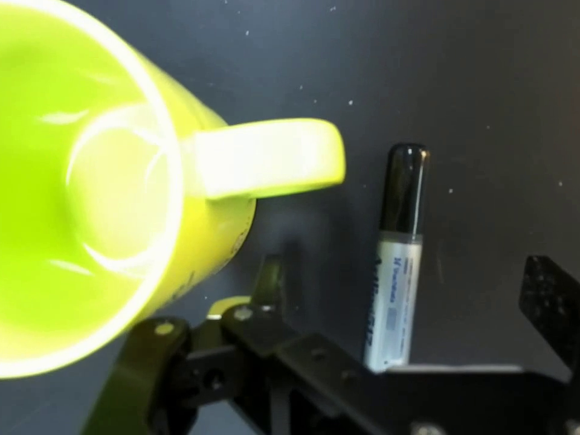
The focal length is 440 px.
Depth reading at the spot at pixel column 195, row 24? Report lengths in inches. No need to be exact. 8 inches
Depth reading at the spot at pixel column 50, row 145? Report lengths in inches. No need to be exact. 7 inches
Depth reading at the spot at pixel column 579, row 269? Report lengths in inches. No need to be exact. 7 inches
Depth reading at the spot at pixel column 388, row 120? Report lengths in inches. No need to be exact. 7 inches
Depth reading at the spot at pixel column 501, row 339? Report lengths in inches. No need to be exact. 7 inches
